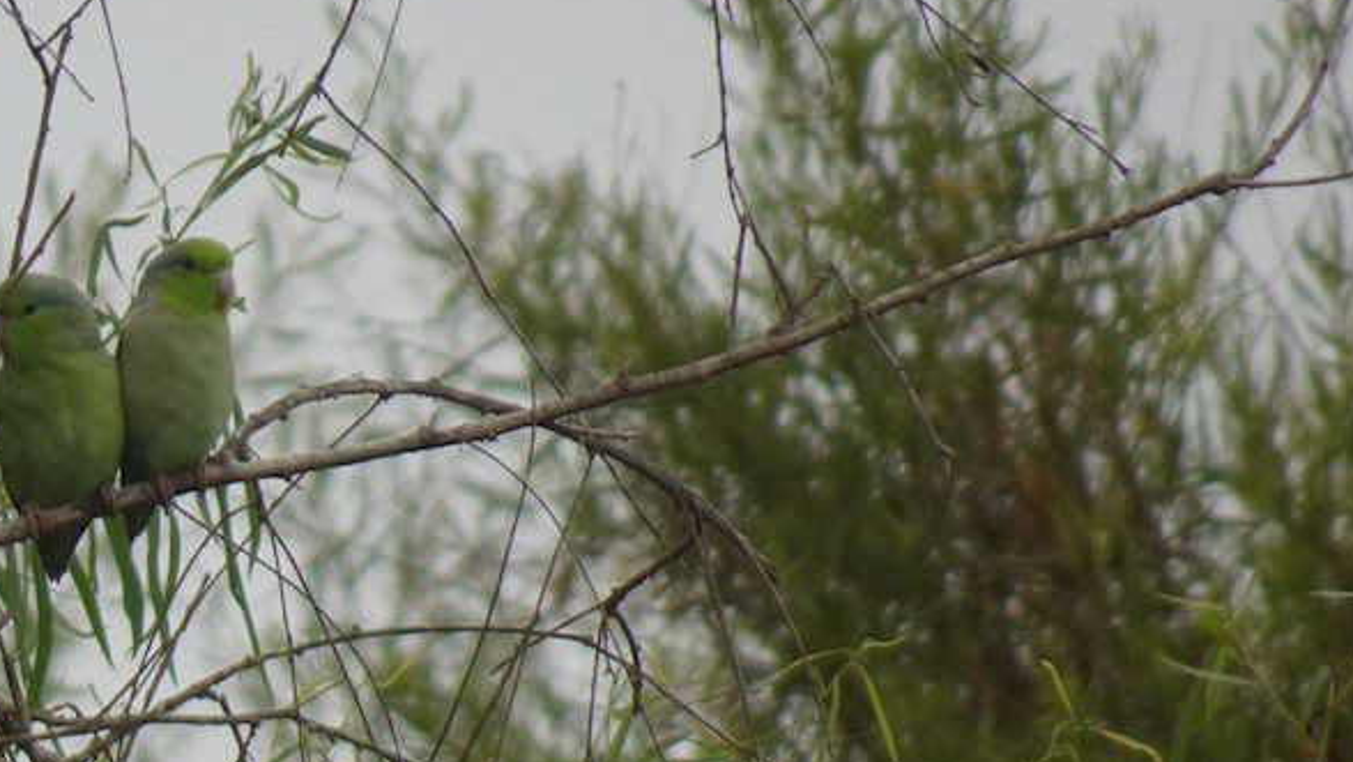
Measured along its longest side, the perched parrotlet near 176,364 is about 0.13 meters.
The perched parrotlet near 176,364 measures 0.05 meters across.
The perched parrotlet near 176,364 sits 1.72 meters from the camera.
